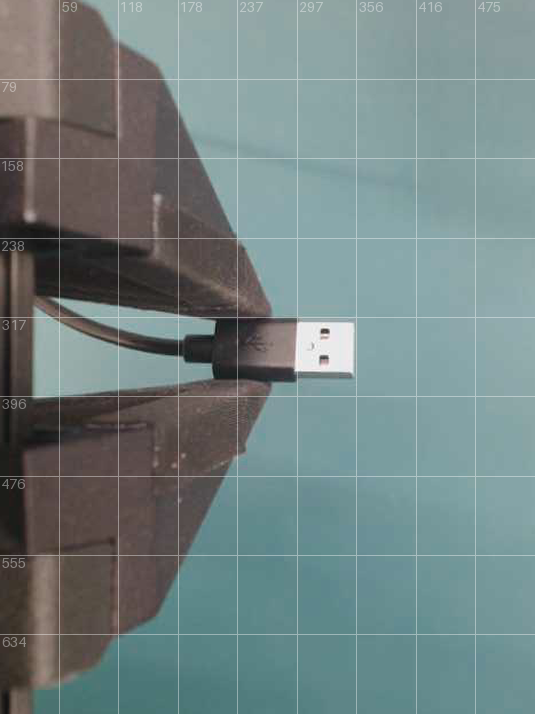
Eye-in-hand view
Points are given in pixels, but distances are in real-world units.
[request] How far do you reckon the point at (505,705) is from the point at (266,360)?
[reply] Approx. 20.5 centimeters.
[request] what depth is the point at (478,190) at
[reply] Approx. 26.7 centimeters.
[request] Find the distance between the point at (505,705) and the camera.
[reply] Approx. 28.4 centimeters.
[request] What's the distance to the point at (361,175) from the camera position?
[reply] Approx. 26.8 centimeters.
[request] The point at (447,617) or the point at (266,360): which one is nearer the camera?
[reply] The point at (266,360).
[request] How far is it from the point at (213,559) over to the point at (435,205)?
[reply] Approx. 16.5 centimeters.
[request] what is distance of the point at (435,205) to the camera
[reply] Approx. 27.0 centimeters.
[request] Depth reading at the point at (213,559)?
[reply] Approx. 30.6 centimeters.
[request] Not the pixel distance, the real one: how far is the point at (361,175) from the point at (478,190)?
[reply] Approx. 4.2 centimeters.
